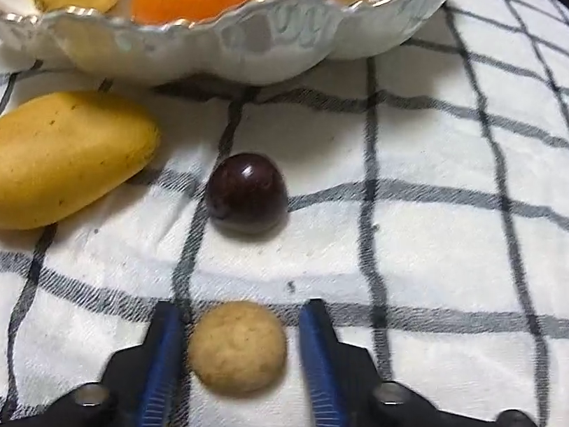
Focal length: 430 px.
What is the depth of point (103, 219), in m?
0.153
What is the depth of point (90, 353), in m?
0.123
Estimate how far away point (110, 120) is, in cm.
14.6
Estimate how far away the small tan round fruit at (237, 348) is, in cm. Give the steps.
Actual size ≈ 2.6 cm
Edges: (188, 348), (285, 348)
Apparent size = 285 - 188 = 97 px
Distance = focal length · actual size / apparent size = 430 · 2.6 / 97 = 11.5 cm
